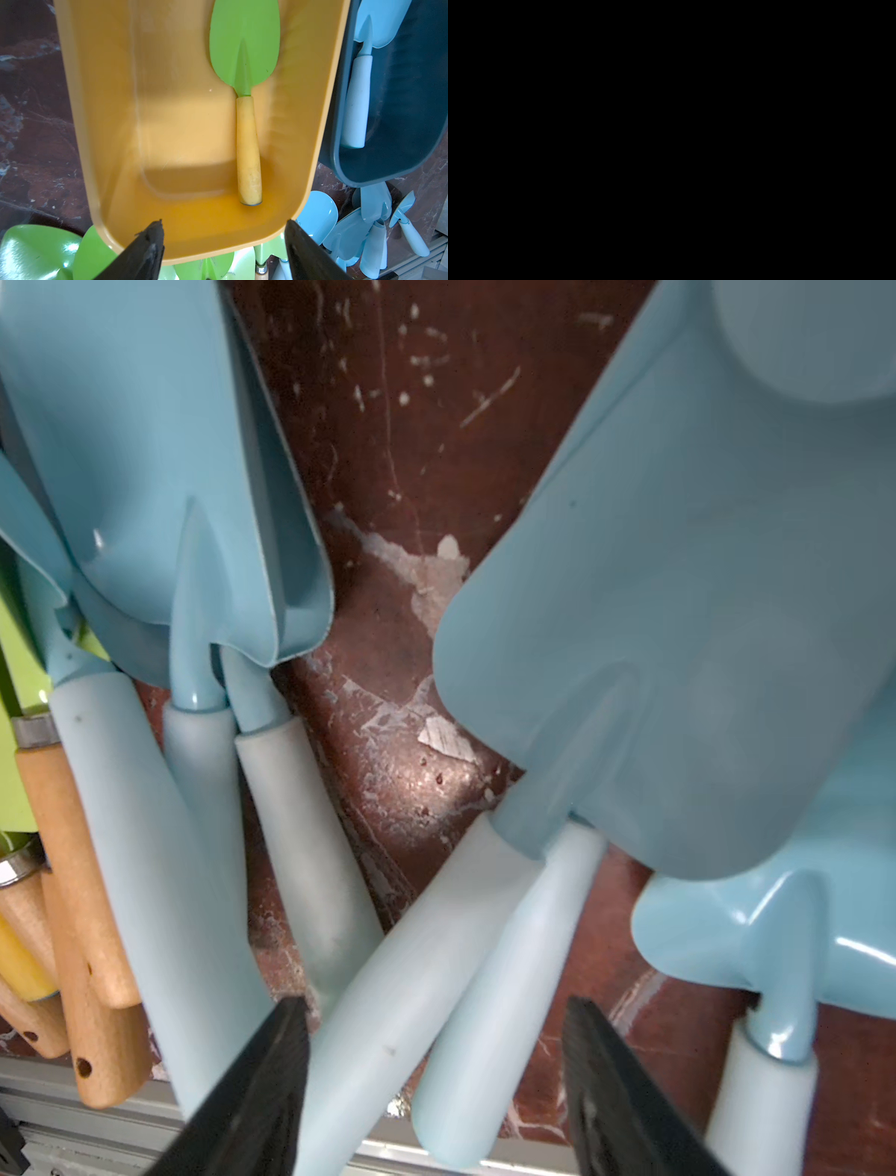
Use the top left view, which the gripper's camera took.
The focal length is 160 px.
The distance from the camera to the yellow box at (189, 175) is 0.172 meters.
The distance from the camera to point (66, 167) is 0.140 meters.
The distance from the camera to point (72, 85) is 0.078 meters.
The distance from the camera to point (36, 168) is 0.134 meters.
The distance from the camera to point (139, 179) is 0.154 meters.
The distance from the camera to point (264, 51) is 0.156 meters.
